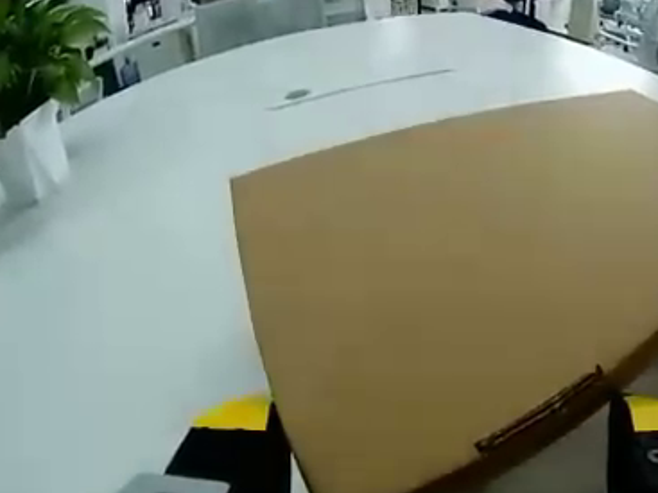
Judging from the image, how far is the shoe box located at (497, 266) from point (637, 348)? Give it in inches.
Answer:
2.0
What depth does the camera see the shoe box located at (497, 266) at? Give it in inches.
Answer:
4.4
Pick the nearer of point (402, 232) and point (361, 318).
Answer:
point (361, 318)
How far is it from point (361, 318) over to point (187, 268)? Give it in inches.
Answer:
8.6
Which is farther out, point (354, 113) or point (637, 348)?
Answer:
point (354, 113)
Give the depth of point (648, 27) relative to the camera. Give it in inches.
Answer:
52.5
